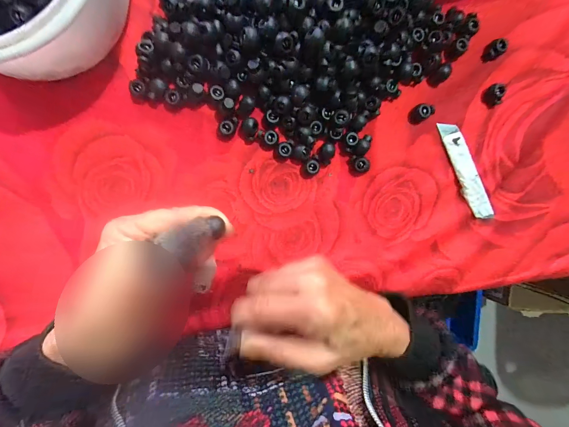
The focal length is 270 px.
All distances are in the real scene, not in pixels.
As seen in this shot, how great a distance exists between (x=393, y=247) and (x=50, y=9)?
0.987 ft

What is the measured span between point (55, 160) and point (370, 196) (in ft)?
0.93

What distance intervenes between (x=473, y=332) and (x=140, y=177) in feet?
2.31

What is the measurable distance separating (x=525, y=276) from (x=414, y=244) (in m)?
0.12

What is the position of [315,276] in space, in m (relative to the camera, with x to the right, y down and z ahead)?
(0.023, 0.046, 0.201)

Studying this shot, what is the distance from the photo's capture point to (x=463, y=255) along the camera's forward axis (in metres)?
0.27

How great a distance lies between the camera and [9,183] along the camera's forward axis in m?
0.23

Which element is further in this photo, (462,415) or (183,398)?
(462,415)

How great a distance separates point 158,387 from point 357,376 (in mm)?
147

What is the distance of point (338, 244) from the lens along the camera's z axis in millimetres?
268

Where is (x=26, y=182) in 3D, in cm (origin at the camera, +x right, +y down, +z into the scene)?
(-22.0, -2.6, 23.2)

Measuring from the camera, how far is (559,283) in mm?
764

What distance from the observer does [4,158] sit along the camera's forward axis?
22.7 cm

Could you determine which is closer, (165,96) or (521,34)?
(165,96)

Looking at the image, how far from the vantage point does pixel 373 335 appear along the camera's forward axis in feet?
0.65

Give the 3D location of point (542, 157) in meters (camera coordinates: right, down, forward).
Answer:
(0.260, -0.056, 0.275)

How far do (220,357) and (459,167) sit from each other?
0.912 ft

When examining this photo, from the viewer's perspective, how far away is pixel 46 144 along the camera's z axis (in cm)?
23.0

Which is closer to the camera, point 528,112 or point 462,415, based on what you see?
point 462,415

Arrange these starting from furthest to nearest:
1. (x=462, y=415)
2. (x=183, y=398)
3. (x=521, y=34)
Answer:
(x=521, y=34) > (x=462, y=415) > (x=183, y=398)

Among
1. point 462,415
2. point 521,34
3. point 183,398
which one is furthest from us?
point 521,34

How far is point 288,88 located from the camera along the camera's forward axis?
23.0 centimetres

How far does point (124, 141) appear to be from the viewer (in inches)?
9.40
